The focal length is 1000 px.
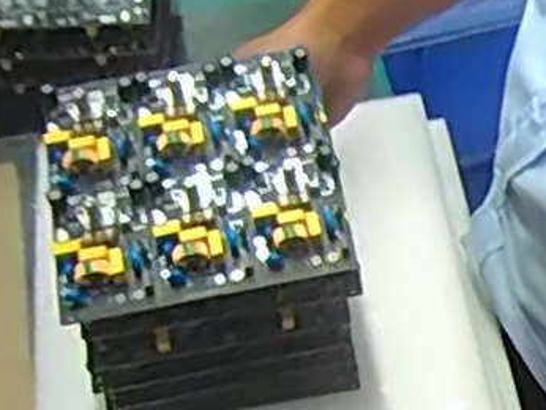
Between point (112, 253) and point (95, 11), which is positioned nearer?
point (112, 253)

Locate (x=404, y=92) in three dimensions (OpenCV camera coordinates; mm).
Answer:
(93, -80, 701)

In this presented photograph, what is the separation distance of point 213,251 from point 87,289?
2.36 inches

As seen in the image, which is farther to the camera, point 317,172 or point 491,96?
point 491,96

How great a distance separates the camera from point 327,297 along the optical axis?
1.641ft

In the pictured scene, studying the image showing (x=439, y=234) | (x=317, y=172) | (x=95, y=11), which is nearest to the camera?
(x=317, y=172)

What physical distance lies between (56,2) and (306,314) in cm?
29.3

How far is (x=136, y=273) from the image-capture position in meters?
0.477

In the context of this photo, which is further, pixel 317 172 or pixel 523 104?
pixel 317 172

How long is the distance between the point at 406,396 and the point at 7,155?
338 mm

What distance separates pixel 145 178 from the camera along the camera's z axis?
497 mm

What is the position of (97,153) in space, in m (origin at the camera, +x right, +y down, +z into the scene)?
(-0.086, -0.025, 0.505)

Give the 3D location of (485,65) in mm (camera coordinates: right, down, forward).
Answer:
(158, -104, 730)

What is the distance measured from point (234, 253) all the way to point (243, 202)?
0.109 ft

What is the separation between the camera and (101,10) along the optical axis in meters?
0.669

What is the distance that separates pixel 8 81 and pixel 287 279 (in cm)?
31.6

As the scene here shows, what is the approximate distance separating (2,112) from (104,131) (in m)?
0.237

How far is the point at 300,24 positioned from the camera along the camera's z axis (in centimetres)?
58.3

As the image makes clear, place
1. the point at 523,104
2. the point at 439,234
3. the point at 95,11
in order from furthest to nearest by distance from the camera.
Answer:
the point at 439,234 → the point at 95,11 → the point at 523,104

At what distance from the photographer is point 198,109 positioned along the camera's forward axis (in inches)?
20.18

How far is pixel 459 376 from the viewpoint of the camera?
0.587 metres

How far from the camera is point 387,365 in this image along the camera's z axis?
0.594m

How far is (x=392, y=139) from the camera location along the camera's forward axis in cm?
71.6
